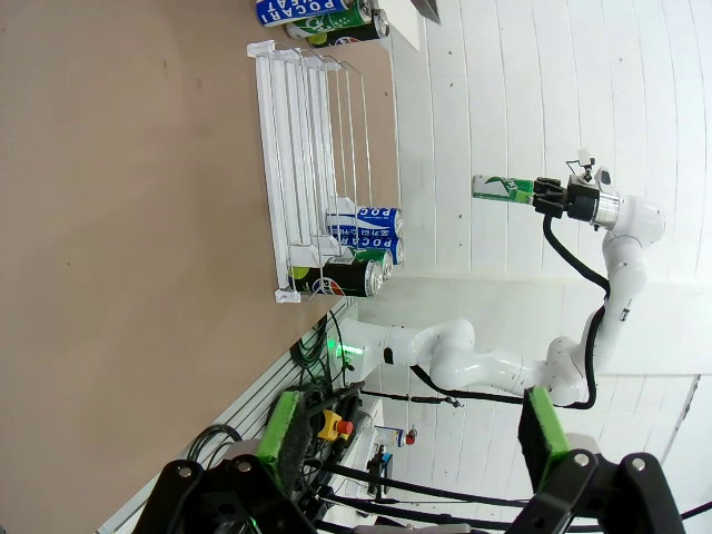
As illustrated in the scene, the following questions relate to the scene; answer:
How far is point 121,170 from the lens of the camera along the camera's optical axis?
0.326m

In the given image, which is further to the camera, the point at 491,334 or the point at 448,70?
the point at 491,334

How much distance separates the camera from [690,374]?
1.718m

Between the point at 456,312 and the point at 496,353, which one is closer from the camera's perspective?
the point at 496,353

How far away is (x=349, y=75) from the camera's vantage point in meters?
0.800

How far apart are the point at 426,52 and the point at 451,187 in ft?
2.392

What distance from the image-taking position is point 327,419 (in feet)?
3.429

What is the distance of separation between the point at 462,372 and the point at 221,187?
75.9cm

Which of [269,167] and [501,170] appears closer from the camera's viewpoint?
[269,167]

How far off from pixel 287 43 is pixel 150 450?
0.603 m

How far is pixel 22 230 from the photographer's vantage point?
9.31 inches

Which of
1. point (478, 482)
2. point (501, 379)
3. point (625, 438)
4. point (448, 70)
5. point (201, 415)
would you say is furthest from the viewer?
point (478, 482)

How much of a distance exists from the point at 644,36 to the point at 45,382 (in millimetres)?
2417

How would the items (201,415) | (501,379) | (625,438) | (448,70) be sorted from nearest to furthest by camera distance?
(201,415)
(501,379)
(448,70)
(625,438)

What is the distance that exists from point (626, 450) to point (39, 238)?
2.965m

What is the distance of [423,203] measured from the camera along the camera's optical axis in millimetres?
2107

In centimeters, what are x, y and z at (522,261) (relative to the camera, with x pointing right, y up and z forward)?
(86.5, 4.6, 194.3)

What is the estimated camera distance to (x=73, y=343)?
0.288m

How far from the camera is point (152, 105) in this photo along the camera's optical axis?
35.0 centimetres

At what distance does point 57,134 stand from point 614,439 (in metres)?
2.886

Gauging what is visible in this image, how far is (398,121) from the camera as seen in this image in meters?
2.033

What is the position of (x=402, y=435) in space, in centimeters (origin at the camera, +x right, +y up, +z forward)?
(16.8, -56.8, 130.6)

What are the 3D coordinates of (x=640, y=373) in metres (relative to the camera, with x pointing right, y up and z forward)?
(1.634, -0.583, 1.834)
